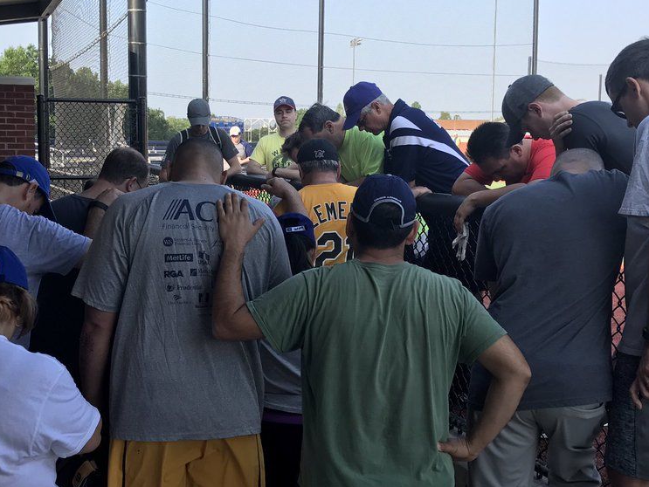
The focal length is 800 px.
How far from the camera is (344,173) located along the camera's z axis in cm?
555

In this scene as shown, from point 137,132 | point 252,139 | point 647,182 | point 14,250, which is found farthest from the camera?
point 252,139

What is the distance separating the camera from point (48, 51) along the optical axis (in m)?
13.9

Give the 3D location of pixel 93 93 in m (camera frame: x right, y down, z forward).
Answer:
(-3.55, -2.30, 12.12)

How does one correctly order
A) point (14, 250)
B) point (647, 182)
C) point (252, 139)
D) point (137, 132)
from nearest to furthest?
point (647, 182)
point (14, 250)
point (137, 132)
point (252, 139)

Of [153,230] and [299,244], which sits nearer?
[153,230]

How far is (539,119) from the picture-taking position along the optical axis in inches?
132

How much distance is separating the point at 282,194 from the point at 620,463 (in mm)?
1696

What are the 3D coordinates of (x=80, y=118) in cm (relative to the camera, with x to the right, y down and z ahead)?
(-305, -157, 986)

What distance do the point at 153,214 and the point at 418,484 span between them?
123 cm

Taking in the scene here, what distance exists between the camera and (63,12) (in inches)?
558

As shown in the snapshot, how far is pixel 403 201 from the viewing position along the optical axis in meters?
2.46

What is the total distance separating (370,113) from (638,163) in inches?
107

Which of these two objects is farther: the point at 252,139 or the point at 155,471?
the point at 252,139

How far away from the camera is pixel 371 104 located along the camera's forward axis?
5.18 m

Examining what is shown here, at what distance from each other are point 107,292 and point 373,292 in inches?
36.9

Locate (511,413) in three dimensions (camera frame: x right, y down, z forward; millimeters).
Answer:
(581, 529, 2533)

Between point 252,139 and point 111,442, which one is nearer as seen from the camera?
point 111,442

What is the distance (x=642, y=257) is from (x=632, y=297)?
136mm

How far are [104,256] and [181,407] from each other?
1.90 feet

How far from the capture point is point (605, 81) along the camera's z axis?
2877 millimetres

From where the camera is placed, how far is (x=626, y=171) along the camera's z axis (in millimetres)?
3126

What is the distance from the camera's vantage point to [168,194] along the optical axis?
2.75m
